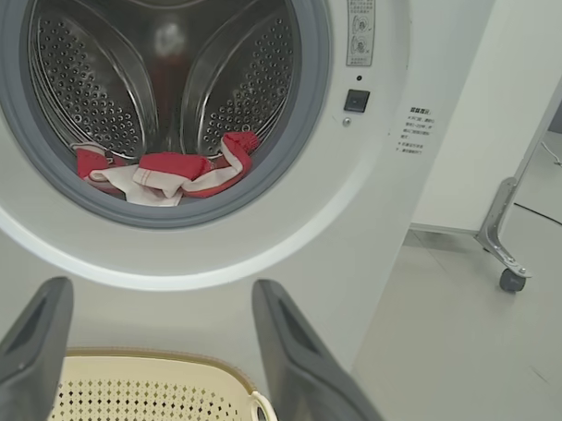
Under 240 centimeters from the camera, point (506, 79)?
yes
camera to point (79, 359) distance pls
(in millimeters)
491 millimeters
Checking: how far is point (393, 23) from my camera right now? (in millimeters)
448 millimeters
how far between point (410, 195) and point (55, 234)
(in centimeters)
38.3 centimeters
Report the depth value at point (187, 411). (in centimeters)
54.8 centimeters
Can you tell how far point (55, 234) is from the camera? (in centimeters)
46.6 centimeters
